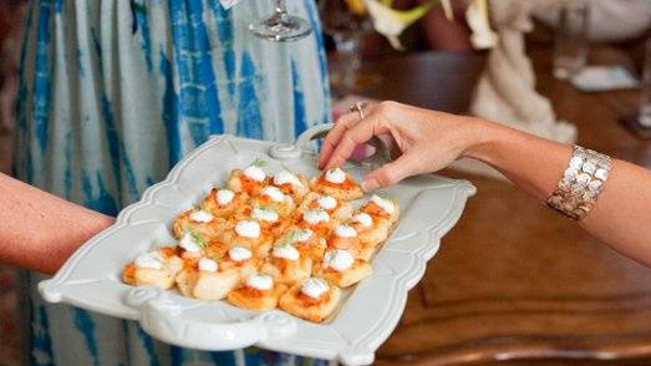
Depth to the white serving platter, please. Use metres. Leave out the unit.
1.25
